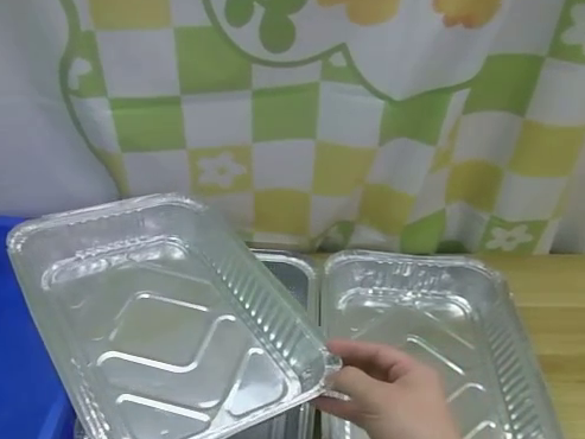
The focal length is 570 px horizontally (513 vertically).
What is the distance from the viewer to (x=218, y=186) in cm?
69.0

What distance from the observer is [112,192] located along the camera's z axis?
27.19 inches

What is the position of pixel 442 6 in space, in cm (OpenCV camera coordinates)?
(12.7, -20.0, 54.3)

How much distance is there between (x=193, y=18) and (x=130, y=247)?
0.852 feet

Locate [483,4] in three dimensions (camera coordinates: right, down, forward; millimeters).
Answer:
(161, -201, 543)

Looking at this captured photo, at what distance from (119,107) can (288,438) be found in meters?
0.408

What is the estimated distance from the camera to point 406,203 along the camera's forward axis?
69.9 centimetres

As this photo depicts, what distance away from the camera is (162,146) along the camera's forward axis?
0.641 metres

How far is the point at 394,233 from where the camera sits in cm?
73.5

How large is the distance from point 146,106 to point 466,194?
1.333ft

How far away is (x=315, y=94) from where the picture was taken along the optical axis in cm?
64.3

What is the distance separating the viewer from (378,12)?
0.576m

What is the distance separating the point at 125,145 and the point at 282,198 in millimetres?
197

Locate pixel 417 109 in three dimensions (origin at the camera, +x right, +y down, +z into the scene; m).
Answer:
(0.124, -0.120, 0.616)

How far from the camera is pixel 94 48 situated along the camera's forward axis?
22.36 inches

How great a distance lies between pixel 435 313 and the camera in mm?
704
